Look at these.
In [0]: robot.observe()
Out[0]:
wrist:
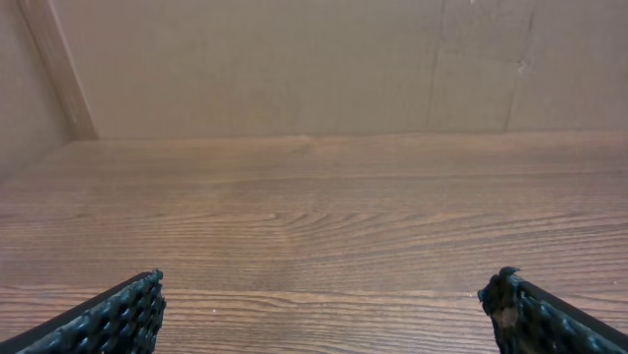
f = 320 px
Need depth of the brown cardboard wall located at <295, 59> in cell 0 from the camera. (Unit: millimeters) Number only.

563

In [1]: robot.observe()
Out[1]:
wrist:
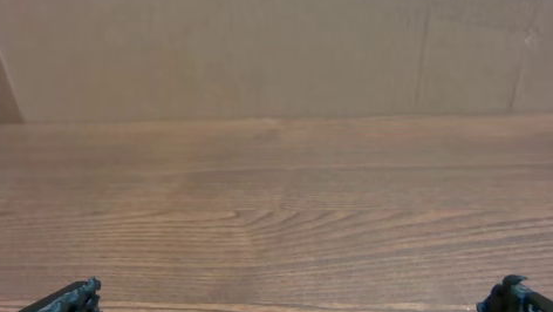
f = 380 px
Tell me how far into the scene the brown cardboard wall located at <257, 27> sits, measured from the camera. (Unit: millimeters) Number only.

571

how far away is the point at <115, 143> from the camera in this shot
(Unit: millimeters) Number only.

575

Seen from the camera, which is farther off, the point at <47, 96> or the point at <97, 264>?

point at <47, 96>

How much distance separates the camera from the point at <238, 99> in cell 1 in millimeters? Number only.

623

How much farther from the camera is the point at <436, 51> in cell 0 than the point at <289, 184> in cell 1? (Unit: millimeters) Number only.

94

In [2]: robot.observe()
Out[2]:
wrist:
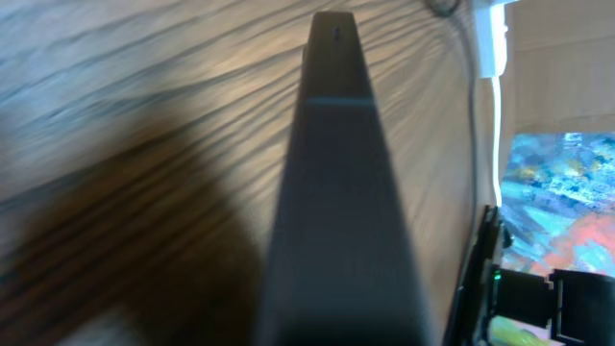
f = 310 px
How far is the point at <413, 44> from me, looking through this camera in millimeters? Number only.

252

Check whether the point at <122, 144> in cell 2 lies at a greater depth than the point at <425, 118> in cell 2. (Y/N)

N

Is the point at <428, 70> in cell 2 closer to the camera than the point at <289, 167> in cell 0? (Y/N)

Y

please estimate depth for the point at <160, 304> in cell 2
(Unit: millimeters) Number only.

99

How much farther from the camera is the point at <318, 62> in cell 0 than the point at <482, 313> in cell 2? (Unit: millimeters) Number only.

201

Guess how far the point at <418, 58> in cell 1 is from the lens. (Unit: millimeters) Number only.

572

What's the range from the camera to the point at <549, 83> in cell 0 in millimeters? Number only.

555

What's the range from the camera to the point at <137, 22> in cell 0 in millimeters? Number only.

550

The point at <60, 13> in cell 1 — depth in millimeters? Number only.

583

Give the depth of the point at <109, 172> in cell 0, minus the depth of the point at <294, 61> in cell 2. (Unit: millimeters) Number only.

392

